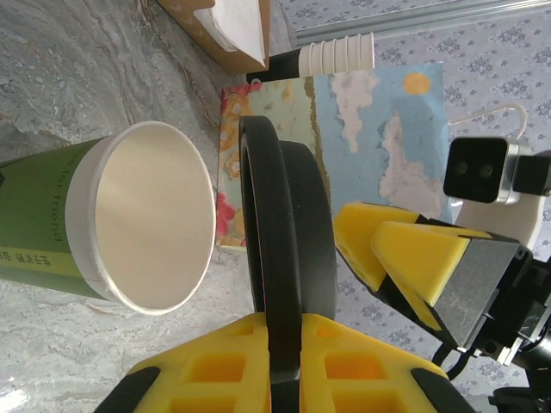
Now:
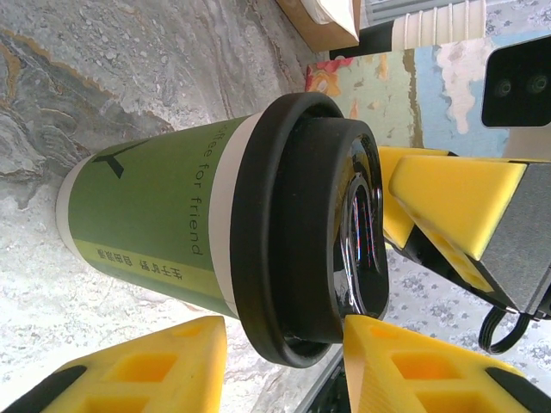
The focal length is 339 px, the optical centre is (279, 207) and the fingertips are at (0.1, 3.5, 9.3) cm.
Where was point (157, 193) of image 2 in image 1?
[28, 198]
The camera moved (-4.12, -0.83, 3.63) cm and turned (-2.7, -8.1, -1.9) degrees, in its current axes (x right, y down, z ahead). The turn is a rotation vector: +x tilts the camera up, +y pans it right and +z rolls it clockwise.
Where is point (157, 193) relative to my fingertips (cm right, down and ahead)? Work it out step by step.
Match in image 1: (28, 198)
Lens distortion: too large to triangulate
Depth ≈ 11.1 cm
Right of the camera = (x − centre x) × depth / focal length = (157 − 279) × 11.1 / 339 = -4.0 cm
Down from the camera = (y − centre y) × depth / focal length = (193 − 207) × 11.1 / 339 = -0.5 cm
Offset = (right, down, depth) − fingertips = (-4.0, -0.5, 11.1) − (0.1, 3.5, 9.3) = (-4.1, -4.0, 1.8) cm
Would the fingertips close on that exact spot? no
